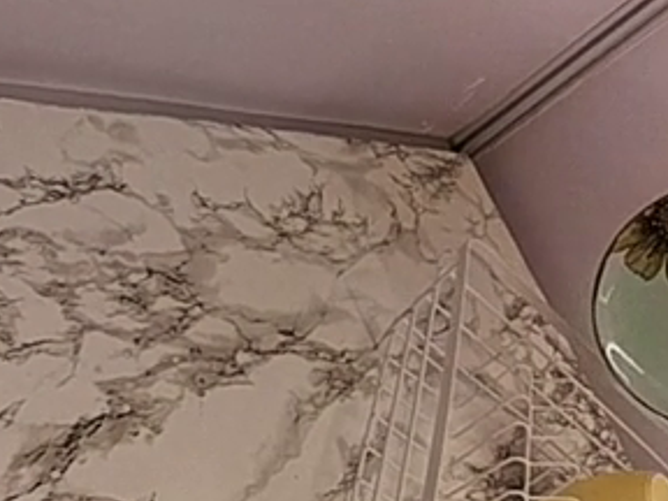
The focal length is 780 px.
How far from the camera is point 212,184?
599 mm

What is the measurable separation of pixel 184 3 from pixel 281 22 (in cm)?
9.8

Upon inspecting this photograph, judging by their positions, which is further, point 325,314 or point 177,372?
point 325,314

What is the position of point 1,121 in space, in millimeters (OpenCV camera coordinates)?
(-220, -82, 480)

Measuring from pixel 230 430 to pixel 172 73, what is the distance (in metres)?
0.283

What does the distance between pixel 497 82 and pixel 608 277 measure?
1.299ft

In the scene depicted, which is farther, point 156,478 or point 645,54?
point 645,54

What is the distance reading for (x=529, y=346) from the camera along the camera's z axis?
31.82 inches

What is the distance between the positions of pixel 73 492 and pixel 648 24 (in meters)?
0.778

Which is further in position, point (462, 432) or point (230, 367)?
point (462, 432)

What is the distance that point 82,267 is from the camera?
0.472 meters

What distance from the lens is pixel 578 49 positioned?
87.2 centimetres

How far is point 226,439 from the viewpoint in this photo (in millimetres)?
479

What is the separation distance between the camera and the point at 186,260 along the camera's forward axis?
0.539 meters

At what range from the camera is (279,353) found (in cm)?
55.1

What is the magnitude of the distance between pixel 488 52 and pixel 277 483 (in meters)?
0.522

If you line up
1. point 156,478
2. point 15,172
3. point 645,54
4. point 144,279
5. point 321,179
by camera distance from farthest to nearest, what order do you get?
point 645,54, point 321,179, point 144,279, point 15,172, point 156,478

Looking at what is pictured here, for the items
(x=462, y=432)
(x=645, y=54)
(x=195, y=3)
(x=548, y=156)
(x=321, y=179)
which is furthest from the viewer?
(x=548, y=156)

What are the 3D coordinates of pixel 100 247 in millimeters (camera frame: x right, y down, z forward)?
(-150, -1, 491)

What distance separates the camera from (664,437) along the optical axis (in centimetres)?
82.8

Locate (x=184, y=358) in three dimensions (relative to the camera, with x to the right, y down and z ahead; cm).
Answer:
(-9.5, 6.9, 49.0)

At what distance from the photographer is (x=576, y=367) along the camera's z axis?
2.818 feet

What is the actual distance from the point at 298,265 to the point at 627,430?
1.574 feet
